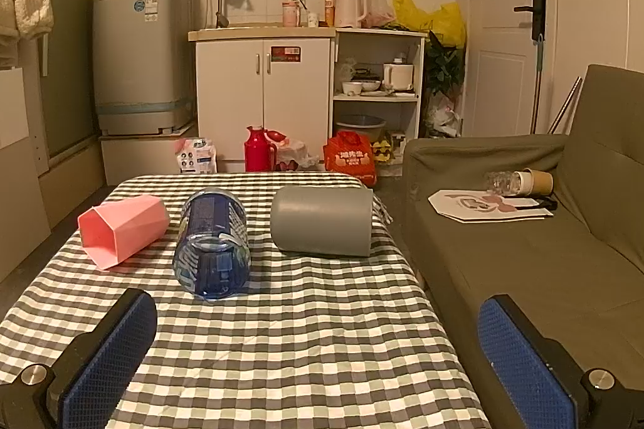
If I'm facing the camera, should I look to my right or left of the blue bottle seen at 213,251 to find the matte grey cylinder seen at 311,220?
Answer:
Left.
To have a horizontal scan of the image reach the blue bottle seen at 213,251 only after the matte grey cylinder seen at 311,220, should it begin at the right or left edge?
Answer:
Right.
